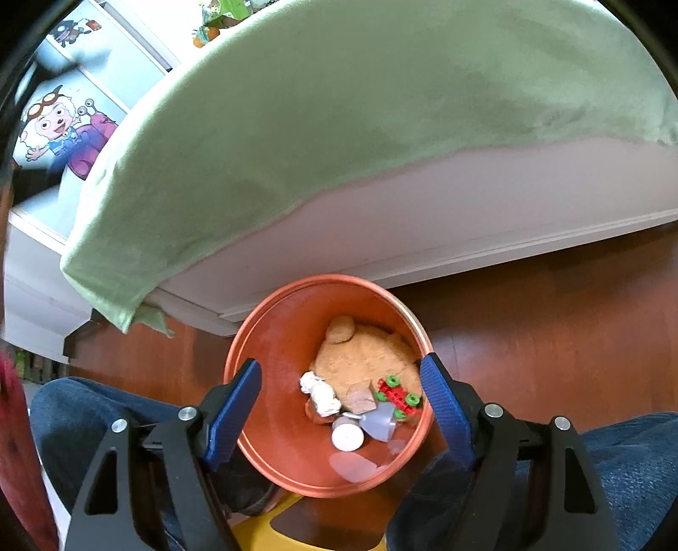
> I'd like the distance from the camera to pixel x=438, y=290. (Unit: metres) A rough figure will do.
Roughly 0.48 metres.
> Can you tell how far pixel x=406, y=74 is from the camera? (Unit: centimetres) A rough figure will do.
Maybe 12 centimetres.
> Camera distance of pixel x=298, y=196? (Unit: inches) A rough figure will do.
Roughly 9 inches.
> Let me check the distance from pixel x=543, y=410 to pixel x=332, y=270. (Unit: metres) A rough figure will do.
0.45 metres or so.
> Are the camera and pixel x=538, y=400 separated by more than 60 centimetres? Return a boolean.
False
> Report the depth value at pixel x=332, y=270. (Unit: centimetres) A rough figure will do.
That's 39 centimetres.
